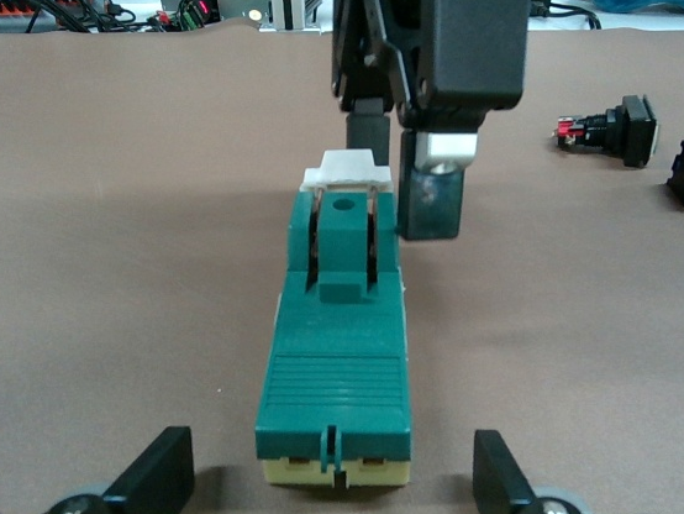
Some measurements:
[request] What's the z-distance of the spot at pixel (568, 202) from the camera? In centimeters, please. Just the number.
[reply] 28.3
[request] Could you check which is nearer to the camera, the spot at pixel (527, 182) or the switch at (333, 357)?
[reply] switch at (333, 357)
